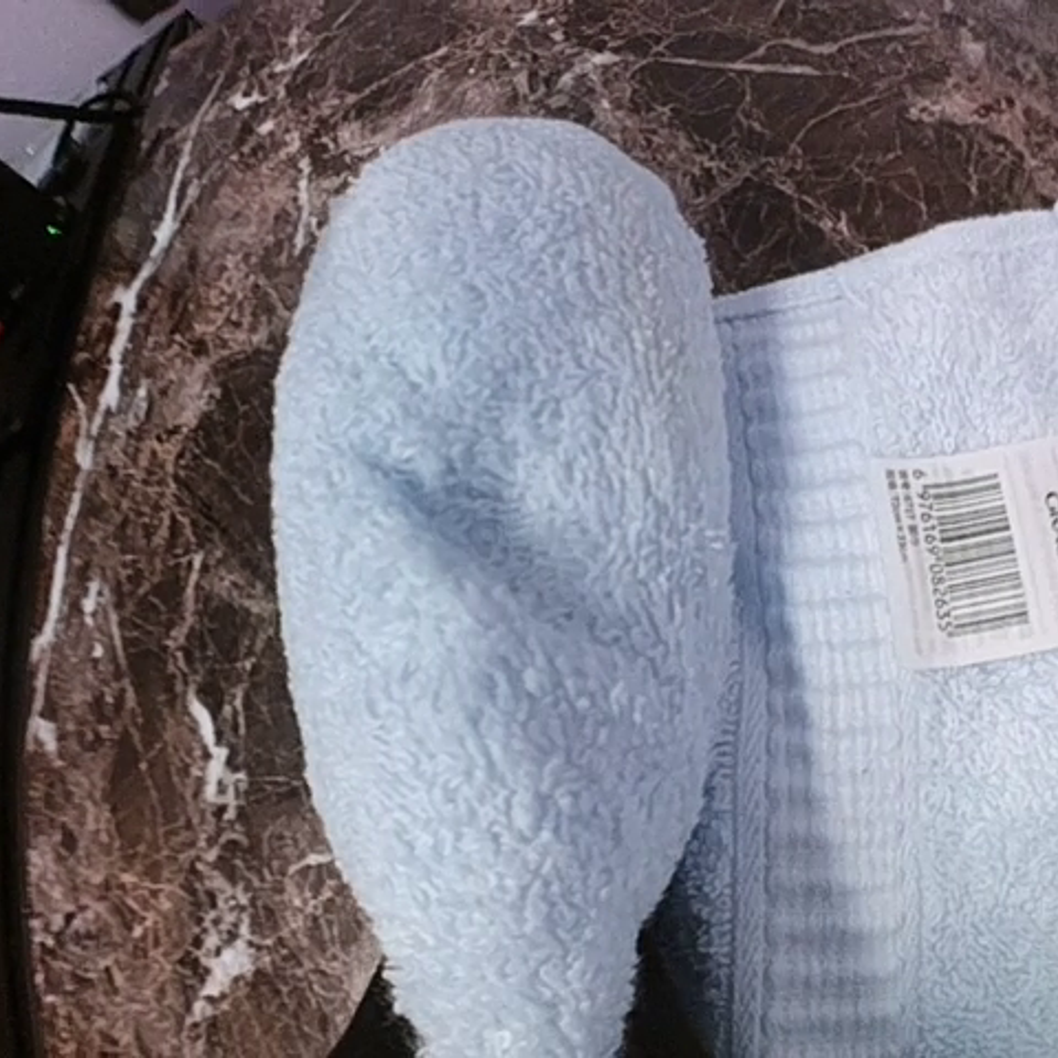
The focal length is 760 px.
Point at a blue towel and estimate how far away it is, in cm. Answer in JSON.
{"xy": [505, 556], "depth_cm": 7.5}
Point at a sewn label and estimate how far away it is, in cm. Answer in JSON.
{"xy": [1039, 545], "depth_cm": 8.6}
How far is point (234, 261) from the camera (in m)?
0.213
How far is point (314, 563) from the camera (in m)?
0.074
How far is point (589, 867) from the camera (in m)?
0.060
